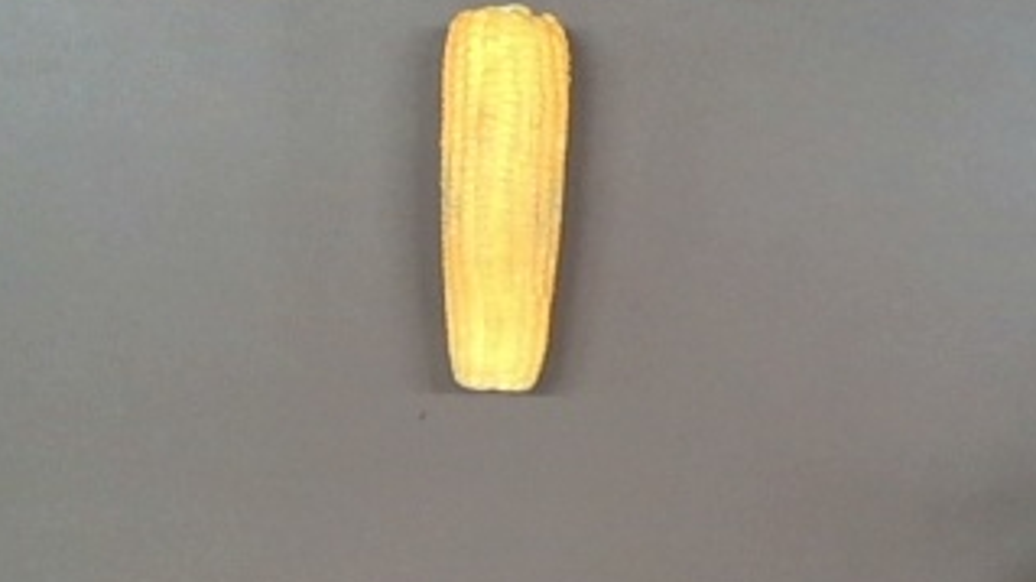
Question: What's the grasp width for the corn?
a) 1.8 in b) 0.9 in
Answer: a

Question: In the real world, how long is the corn?
a) 10.6 in b) 5.9 in
Answer: b

Question: What's the range from the camera to the corn?
a) 19.2 in b) 10.5 in
Answer: a

